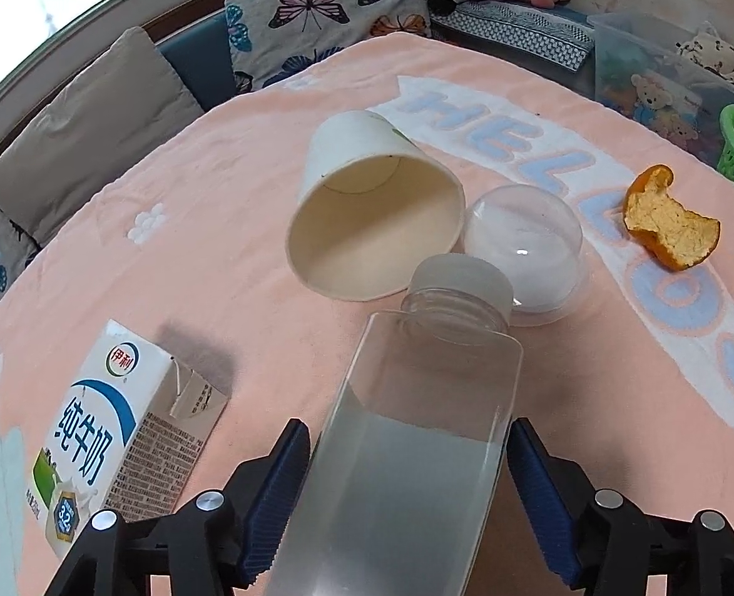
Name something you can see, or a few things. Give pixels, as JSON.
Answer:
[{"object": "clear square bottle", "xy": [407, 466]}]

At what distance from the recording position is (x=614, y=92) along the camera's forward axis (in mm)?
632

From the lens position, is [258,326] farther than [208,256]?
No

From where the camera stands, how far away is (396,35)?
1.263ft

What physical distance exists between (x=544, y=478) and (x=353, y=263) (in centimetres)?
13.1

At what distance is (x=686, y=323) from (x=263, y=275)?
21.6 centimetres

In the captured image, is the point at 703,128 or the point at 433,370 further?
the point at 703,128

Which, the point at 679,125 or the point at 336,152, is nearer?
the point at 336,152

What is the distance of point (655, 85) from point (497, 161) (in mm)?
671

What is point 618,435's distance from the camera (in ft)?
0.385

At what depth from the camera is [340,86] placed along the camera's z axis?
12.94 inches

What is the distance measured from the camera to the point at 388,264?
7.30 inches

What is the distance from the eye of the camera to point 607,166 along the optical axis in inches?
7.92

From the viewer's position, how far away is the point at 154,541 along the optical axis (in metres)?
0.063

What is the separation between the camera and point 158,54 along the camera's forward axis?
728 mm

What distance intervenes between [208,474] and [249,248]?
5.02 inches

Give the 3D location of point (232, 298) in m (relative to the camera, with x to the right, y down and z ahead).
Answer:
(-0.073, 0.000, 0.199)

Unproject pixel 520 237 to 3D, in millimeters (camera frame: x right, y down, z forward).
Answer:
(71, -29, 168)
